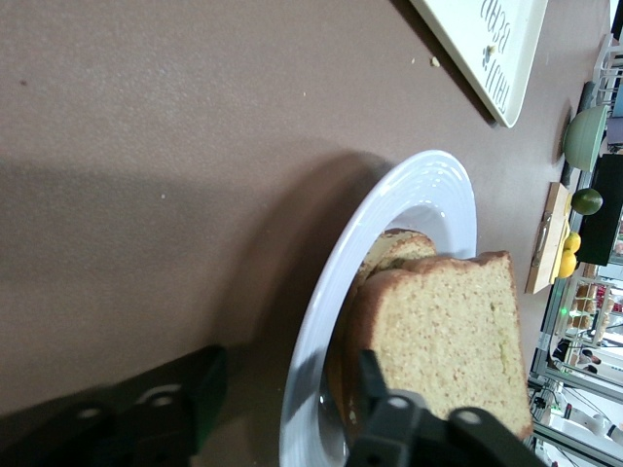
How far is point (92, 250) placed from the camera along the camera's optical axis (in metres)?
0.108

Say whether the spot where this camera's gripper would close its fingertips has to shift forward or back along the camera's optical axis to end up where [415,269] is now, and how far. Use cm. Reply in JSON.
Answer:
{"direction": "forward", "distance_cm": 3.5}

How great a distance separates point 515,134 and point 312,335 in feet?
1.429

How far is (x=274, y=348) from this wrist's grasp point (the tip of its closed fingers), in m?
0.021

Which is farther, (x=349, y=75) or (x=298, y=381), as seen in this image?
(x=349, y=75)

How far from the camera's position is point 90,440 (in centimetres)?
9.9

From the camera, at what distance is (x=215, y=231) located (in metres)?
0.141

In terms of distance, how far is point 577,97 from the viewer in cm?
81.1

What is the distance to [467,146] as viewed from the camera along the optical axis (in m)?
0.336

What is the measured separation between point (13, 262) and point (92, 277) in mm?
20

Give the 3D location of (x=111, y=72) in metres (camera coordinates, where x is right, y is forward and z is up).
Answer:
(-0.056, 0.102, 0.045)

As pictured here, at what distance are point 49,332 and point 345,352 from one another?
0.125 m

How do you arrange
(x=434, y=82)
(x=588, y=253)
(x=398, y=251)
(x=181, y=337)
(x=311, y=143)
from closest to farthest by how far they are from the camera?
(x=181, y=337), (x=311, y=143), (x=398, y=251), (x=434, y=82), (x=588, y=253)

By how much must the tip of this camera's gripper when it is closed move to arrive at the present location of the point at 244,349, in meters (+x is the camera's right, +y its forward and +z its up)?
(-0.020, 0.001, 0.013)

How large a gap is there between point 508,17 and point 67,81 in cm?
38.2

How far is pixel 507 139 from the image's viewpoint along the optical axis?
439 mm

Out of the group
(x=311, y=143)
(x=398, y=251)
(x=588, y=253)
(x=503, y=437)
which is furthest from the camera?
(x=588, y=253)

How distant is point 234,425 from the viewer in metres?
0.170

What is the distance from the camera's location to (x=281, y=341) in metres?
0.185

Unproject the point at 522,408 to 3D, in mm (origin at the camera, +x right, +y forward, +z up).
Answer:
(146, 264, -120)

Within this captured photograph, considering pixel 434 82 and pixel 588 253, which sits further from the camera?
pixel 588 253

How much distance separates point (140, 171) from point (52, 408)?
0.073m

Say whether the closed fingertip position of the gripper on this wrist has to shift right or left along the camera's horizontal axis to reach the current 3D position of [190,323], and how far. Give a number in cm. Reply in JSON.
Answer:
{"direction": "left", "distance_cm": 3.6}

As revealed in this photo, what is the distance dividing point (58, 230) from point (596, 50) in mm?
1150

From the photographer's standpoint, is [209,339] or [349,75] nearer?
[209,339]

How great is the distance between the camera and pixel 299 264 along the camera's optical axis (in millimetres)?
183

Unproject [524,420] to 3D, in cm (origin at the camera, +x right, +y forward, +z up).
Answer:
(14.9, 26.5, -13.0)
